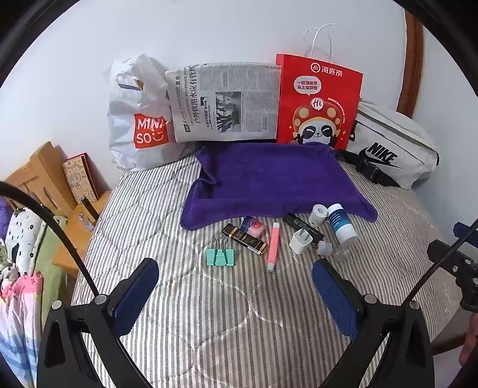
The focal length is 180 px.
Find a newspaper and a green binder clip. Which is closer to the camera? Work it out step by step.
Newspaper: at (218, 101), depth ≈ 38.4 cm
Green binder clip: at (220, 256), depth ≈ 26.9 cm
Depths: 26.9 < 38.4
Answer: green binder clip
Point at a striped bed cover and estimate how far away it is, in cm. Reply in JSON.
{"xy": [241, 325], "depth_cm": 20.7}
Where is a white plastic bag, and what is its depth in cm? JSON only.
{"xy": [142, 131], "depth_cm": 35.7}
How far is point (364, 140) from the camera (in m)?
0.414
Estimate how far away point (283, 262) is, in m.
0.272
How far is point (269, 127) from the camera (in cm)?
43.3
